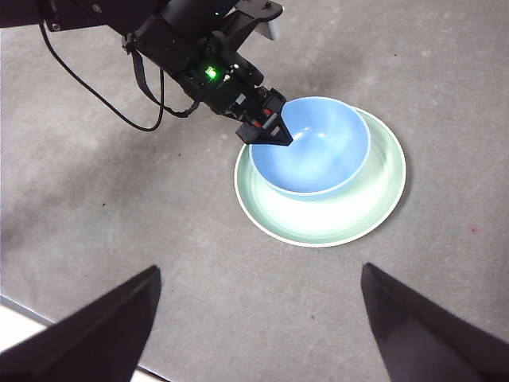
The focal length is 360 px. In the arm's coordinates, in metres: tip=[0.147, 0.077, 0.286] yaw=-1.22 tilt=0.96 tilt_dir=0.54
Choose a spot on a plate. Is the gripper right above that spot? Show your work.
Plate: pixel (334, 219)
Spot straight below the gripper: (329, 368)
Offset right in the picture: about 0.020 m
Offset up in the picture: about 0.153 m
Picture right, in the arm's axes = (cos(yaw), sin(yaw)) = (cos(-1.22), sin(-1.22)) = (0.344, -0.939)
Picture up, in the arm's axes = (-sin(yaw), cos(yaw)) = (0.939, 0.344)
Move = offset right * picture right + offset up * picture up = 0.020 * (0.344, -0.939) + 0.153 * (0.939, 0.344) = (0.151, 0.034) m
New position = tip + move = (0.147, 0.077) + (0.151, 0.034) = (0.298, 0.111) m
Distance to move = sqrt(0.151^2 + 0.034^2) = 0.155 m
Lined up (within 0.02 m)? 0.155 >= 0.02, so no
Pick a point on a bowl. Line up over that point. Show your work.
Bowl: pixel (314, 147)
Spot straight below the gripper: (329, 368)
Offset right in the picture: about 0.005 m (as if seen from straight overhead; perspective puts the point's pixel left of the landing spot)
Offset up in the picture: about 0.258 m
Picture right, in the arm's axes = (cos(yaw), sin(yaw)) = (cos(-1.22), sin(-1.22)) = (0.344, -0.939)
Picture up, in the arm's axes = (-sin(yaw), cos(yaw)) = (0.939, 0.344)
Move = offset right * picture right + offset up * picture up = 0.005 * (0.344, -0.939) + 0.258 * (0.939, 0.344) = (0.244, 0.084) m
New position = tip + move = (0.147, 0.077) + (0.244, 0.084) = (0.391, 0.161) m
Distance to move = sqrt(0.244^2 + 0.084^2) = 0.258 m
Lined up before the move (within 0.02 m)? 0.258 >= 0.02, so no
